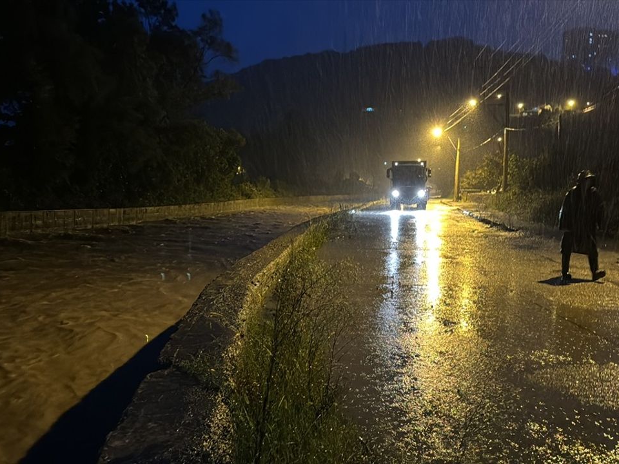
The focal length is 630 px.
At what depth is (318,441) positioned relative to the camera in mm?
3453

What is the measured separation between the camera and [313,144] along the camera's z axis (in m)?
74.7

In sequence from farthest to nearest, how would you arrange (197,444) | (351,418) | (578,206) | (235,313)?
(578,206)
(235,313)
(351,418)
(197,444)

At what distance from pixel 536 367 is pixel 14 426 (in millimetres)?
4353

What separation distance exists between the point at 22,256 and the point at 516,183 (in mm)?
30169

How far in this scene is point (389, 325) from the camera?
735 centimetres

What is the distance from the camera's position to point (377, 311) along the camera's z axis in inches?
320

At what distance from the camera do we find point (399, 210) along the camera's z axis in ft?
133

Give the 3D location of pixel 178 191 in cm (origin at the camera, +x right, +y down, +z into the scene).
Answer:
(-624, -195, 2964)

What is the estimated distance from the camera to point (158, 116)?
1002 inches

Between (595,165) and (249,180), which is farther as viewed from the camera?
(249,180)

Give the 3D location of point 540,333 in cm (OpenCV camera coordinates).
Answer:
(257, 113, 705)

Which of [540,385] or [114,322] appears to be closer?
[540,385]

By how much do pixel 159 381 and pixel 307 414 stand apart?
1.08 m

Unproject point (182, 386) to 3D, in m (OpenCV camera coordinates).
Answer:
(-0.84, 1.02, 4.10)

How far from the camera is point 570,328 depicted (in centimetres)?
735

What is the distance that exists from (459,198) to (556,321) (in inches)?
1918

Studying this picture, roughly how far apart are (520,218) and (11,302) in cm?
2301

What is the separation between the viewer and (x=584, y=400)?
4833mm

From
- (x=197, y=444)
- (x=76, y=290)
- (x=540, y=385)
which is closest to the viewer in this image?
(x=197, y=444)

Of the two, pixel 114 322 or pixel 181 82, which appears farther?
pixel 181 82

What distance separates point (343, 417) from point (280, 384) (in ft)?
1.90

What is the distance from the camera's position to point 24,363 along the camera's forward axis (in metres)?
5.64
